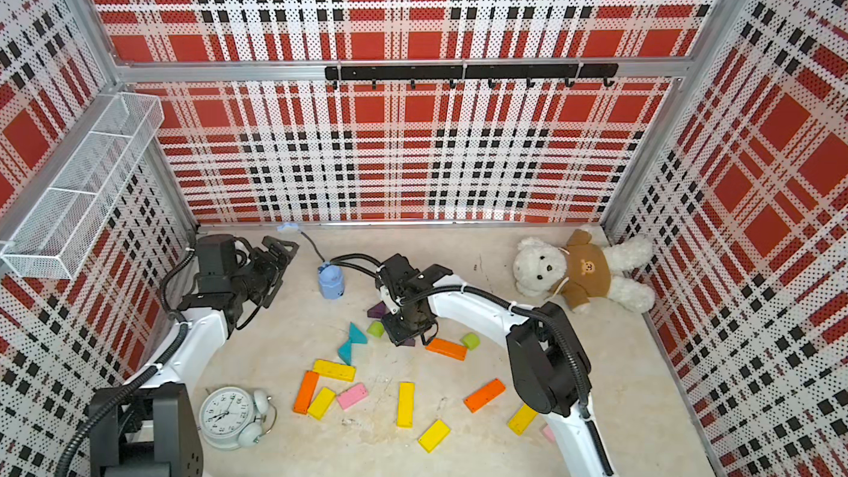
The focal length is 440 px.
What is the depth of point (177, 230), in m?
1.230
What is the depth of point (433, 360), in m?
0.978
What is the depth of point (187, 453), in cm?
46.0
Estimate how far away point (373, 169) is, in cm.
115.7
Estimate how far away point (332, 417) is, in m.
0.897
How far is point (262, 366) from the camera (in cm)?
97.4
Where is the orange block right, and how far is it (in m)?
(478, 399), 0.908 m
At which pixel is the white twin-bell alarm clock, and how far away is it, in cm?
(234, 419), 84.7 cm
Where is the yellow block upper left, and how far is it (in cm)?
(342, 372), 94.2 cm
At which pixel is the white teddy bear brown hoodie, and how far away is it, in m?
(542, 269), 1.029 m
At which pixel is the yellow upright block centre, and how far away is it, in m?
(406, 417), 0.882 m
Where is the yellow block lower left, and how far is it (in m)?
(325, 398), 0.909 m
